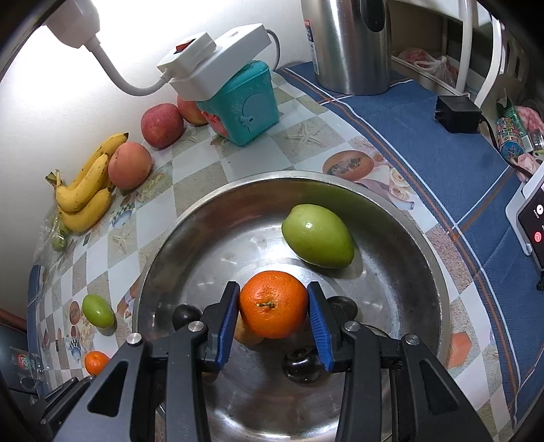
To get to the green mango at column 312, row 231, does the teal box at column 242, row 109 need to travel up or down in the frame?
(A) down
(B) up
(A) down
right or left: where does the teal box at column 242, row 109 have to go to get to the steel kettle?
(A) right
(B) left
(A) right
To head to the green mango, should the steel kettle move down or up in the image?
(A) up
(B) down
(B) down
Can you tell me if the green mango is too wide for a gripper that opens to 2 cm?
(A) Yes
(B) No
(A) Yes
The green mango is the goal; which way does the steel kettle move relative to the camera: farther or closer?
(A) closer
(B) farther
(A) closer
